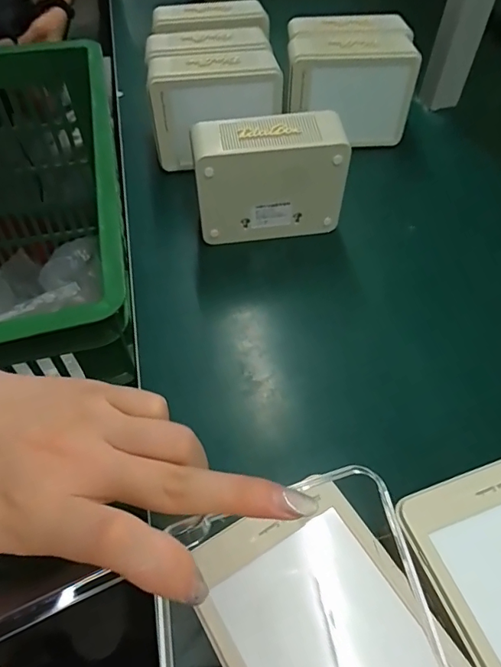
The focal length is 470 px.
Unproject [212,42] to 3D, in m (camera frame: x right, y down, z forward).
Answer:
(-0.041, -0.309, 0.518)

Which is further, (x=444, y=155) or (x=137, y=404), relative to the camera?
(x=444, y=155)

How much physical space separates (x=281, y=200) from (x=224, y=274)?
10.4 centimetres

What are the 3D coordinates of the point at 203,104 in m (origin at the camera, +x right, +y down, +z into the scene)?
(-0.049, -0.235, 0.499)

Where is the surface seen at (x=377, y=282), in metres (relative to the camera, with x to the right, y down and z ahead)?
(0.157, -0.062, 0.591)

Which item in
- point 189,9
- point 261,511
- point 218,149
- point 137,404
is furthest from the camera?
point 189,9

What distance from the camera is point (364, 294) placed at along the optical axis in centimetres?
59.6

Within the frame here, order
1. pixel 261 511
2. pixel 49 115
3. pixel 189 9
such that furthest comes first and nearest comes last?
pixel 49 115 → pixel 189 9 → pixel 261 511

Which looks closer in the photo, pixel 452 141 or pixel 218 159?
pixel 218 159

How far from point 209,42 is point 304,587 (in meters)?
0.527

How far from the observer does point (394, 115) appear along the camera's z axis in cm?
54.6

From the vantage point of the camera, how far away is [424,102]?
631mm

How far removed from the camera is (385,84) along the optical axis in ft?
1.714

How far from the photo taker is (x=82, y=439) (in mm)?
185

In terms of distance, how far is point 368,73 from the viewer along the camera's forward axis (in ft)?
1.688

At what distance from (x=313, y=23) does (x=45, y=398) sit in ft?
1.723

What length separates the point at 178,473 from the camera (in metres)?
0.180

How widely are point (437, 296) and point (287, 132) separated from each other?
299mm

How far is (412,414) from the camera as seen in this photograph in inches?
24.79

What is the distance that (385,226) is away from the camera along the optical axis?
0.555m

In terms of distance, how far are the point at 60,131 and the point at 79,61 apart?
0.176 m

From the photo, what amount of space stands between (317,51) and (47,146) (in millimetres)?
499

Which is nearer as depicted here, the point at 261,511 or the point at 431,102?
the point at 261,511
